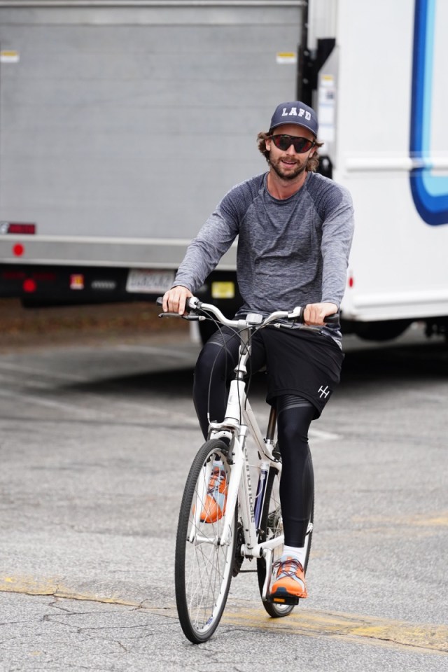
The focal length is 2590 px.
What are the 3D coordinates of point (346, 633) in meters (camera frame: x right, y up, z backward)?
(0.46, -1.11, -9.69)

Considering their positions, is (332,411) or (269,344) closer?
(269,344)

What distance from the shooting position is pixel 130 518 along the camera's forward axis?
14.1 m

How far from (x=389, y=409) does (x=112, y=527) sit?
868cm

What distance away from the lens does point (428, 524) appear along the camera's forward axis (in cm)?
1378

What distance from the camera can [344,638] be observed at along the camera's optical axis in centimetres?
956

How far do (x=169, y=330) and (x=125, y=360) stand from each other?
7641mm

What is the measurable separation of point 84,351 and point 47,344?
1.63m

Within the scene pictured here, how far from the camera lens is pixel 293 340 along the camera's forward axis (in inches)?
384

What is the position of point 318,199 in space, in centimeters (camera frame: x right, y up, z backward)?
(36, 52, -982)

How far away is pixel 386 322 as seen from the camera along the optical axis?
25453 millimetres

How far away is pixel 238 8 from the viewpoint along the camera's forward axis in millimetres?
21625

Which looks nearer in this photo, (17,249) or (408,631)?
(408,631)

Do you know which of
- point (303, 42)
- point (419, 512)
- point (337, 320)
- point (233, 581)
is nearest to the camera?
point (337, 320)

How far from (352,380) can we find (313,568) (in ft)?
45.7

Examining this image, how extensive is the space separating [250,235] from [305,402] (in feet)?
2.34

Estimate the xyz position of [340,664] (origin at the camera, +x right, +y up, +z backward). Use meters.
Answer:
(0.40, -1.13, -8.90)

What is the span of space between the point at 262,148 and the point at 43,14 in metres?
13.1

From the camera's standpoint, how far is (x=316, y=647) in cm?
930

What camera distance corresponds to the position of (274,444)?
10195 millimetres

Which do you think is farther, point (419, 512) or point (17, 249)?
point (17, 249)

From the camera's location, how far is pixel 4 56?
2306 cm

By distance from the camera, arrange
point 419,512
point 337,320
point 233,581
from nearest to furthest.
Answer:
point 337,320 < point 233,581 < point 419,512
